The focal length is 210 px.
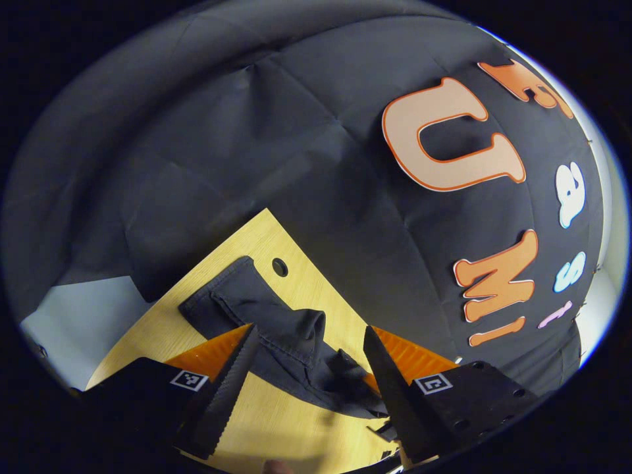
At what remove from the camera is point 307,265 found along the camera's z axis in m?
0.68

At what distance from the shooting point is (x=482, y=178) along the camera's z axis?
0.35 metres

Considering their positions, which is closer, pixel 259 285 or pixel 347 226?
pixel 259 285

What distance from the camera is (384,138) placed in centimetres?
44.3

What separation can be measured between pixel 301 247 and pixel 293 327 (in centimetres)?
39.5

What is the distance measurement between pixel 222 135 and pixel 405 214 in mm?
528

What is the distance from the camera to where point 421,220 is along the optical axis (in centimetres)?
49.7

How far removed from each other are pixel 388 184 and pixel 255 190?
37.3cm

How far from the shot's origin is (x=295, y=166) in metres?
0.54

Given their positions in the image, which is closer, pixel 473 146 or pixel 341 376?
pixel 473 146

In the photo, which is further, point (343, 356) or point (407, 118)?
point (343, 356)

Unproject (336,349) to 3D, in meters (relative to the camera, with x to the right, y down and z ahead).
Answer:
(0.062, 0.380, 0.546)

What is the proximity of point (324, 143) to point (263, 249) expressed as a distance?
351mm

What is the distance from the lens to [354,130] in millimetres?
455

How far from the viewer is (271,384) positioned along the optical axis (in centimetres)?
29.8

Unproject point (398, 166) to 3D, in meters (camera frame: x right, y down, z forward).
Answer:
(0.201, -0.194, 0.459)

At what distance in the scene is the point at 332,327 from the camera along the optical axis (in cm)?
59.6

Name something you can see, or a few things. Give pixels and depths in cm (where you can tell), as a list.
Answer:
- jeans (287, 336): 30.2 cm
- table (287, 428)
